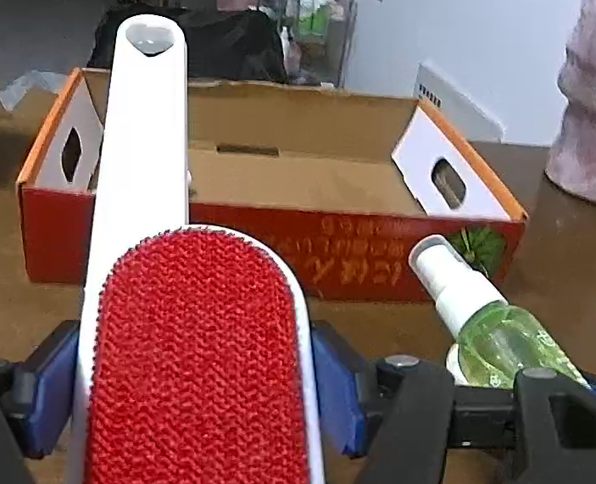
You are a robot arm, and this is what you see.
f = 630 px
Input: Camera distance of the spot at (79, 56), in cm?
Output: 296.4 cm
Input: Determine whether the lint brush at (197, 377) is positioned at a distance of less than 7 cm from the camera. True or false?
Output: false
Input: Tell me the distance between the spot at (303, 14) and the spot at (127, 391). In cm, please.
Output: 190.8 cm
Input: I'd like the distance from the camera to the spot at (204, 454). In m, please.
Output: 0.112 m
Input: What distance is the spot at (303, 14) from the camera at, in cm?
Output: 188.2 cm
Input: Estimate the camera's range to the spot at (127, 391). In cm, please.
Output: 11.9 cm
